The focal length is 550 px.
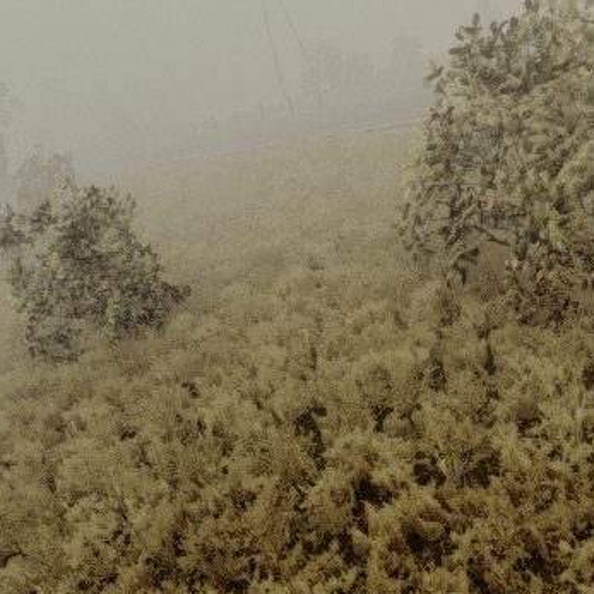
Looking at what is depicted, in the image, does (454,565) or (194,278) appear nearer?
(454,565)

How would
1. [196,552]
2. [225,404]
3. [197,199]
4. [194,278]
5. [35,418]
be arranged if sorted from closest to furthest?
1. [196,552]
2. [225,404]
3. [35,418]
4. [194,278]
5. [197,199]

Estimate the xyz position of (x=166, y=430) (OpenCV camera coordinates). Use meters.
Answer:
(-1.70, 1.75, 6.94)

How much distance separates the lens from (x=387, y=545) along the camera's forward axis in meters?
4.51

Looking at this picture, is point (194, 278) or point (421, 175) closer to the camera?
point (421, 175)

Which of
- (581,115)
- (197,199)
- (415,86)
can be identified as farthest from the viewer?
(415,86)

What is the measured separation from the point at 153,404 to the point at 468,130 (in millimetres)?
5774

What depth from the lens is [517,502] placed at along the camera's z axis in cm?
467

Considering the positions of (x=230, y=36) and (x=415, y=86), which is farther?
(x=230, y=36)

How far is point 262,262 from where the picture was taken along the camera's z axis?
441 inches

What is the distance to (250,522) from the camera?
4711 millimetres

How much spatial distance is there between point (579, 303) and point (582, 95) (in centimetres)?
243

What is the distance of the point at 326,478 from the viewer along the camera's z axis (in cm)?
526

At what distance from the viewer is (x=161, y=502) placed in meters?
5.54

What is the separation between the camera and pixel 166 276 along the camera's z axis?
40.9 ft

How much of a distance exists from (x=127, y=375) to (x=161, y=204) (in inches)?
483

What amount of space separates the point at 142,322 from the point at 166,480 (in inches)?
191

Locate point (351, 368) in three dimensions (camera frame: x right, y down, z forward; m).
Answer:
(0.63, 0.87, 6.38)

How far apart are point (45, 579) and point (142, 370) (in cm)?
425

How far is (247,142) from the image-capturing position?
2802 centimetres

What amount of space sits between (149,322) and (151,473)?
401 centimetres
